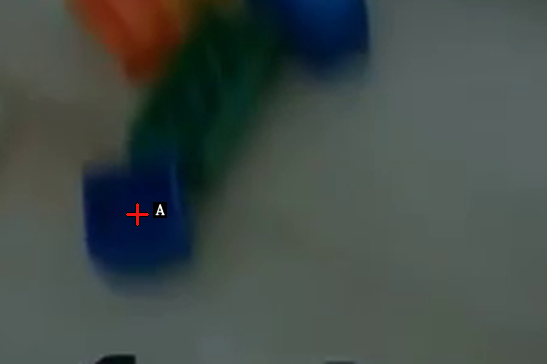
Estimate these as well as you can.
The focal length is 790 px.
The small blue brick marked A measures 34 mm across.
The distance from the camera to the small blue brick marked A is 253 mm.
